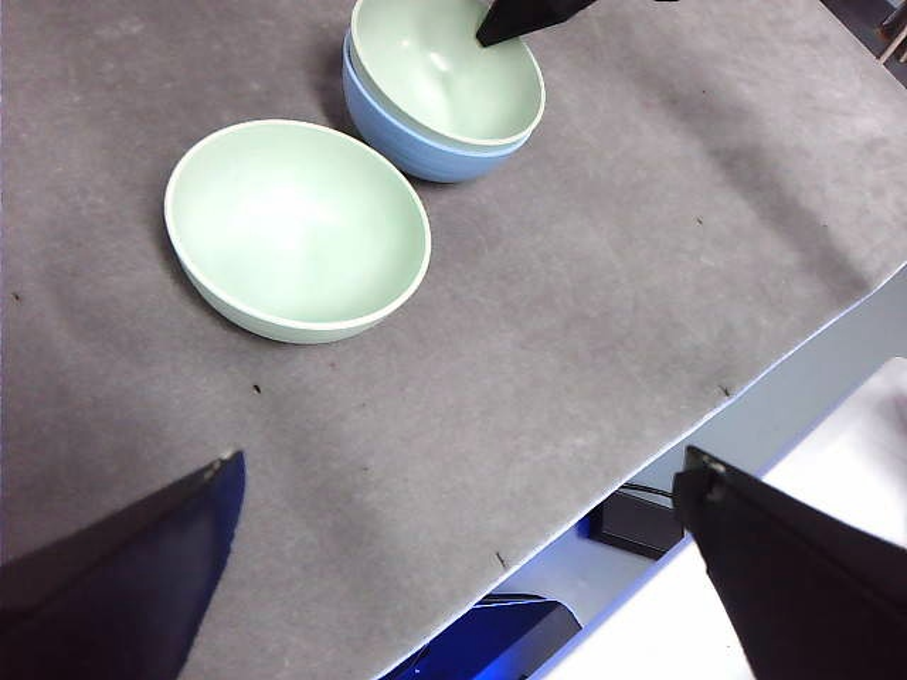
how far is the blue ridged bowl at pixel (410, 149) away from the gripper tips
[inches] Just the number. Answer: 12.2
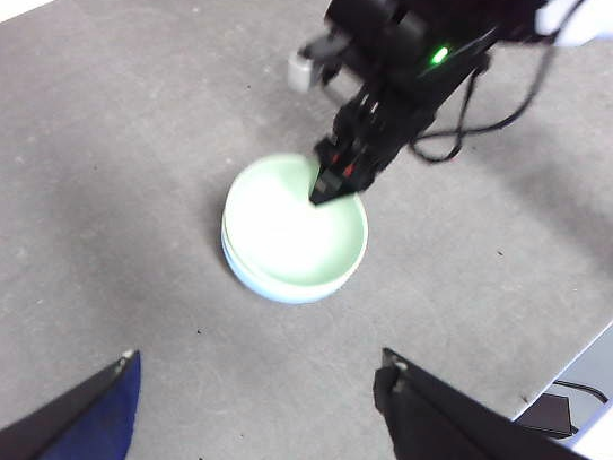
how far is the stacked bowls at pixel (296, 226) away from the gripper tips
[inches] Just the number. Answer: 15.1
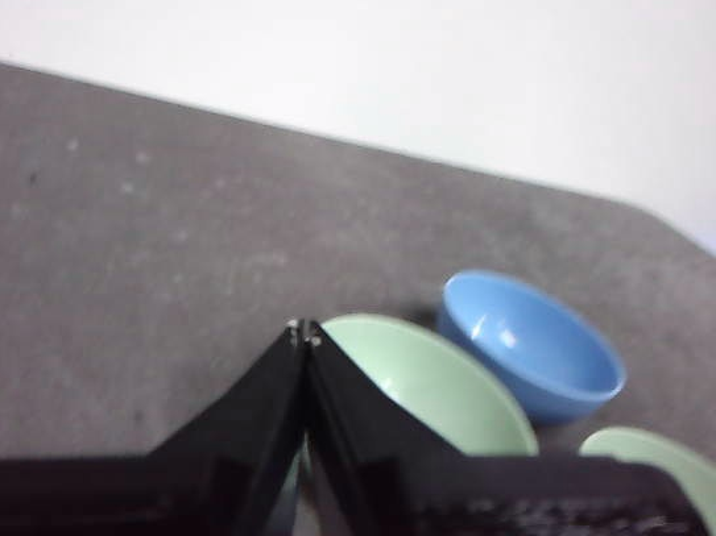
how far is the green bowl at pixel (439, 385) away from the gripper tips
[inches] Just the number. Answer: 10.8
